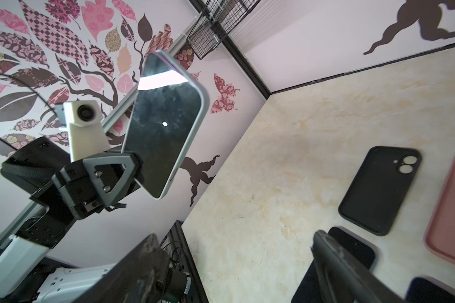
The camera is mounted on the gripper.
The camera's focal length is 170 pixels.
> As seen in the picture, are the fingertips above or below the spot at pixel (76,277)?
Above
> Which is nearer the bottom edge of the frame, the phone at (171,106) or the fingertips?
The fingertips
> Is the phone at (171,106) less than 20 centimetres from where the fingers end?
Yes
